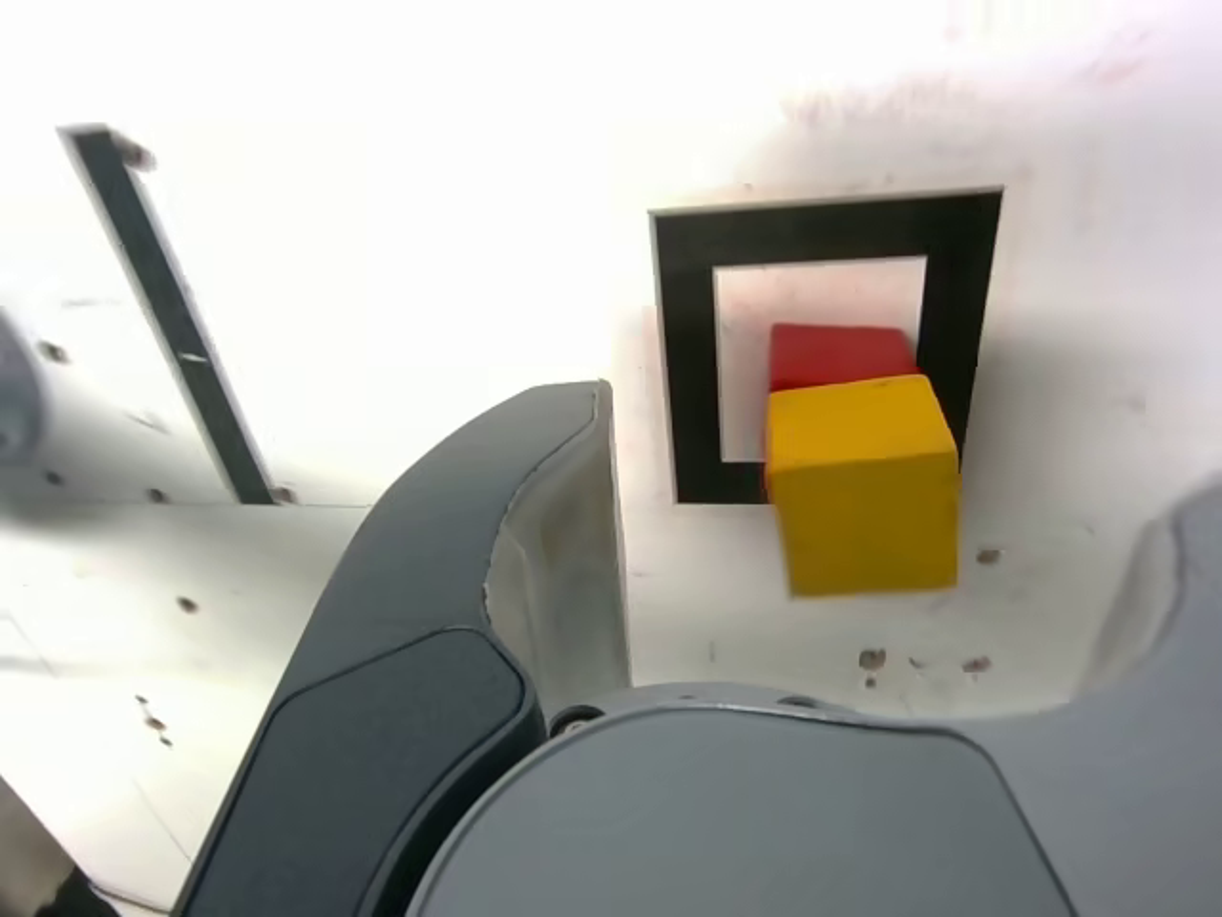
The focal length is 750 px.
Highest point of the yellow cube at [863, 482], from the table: 7.5 cm.
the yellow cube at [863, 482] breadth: 4.2 cm.
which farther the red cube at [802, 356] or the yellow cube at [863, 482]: The red cube.
